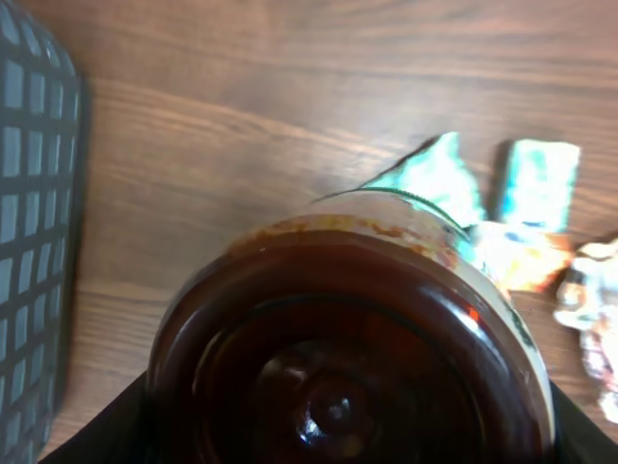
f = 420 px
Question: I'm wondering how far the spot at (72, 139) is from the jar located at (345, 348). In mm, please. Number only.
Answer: 303

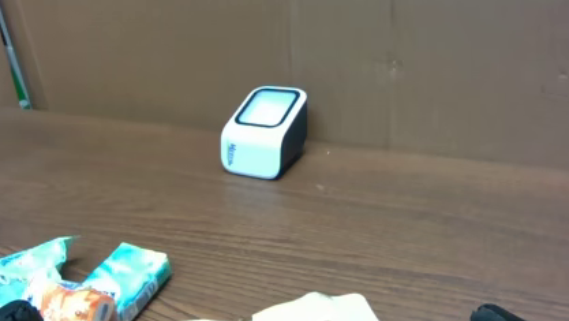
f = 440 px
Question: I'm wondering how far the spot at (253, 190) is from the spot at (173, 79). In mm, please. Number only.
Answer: 317

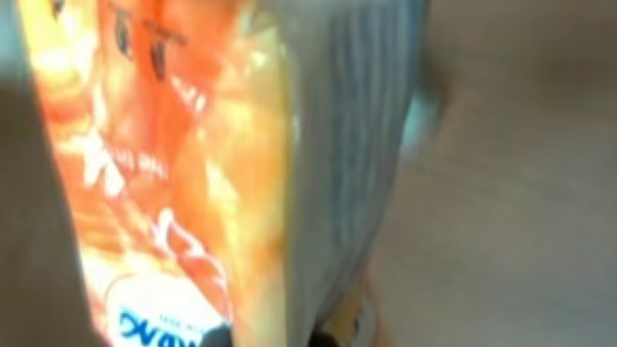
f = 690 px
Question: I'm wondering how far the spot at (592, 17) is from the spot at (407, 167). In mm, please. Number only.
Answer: 91

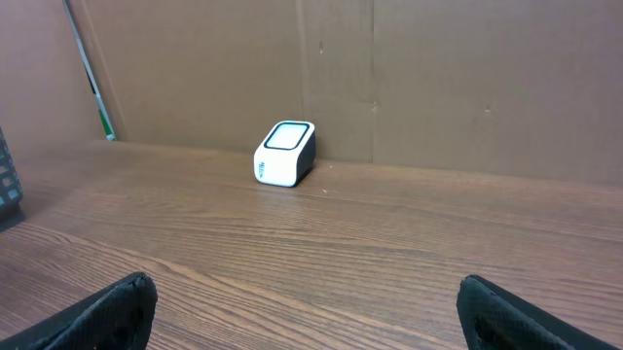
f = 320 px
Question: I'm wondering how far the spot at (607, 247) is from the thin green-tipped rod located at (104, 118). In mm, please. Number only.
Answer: 1194

